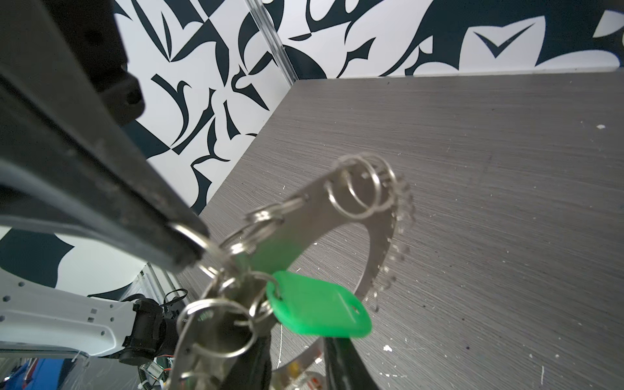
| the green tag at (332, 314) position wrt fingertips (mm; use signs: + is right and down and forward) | [+13, -20, -11] |
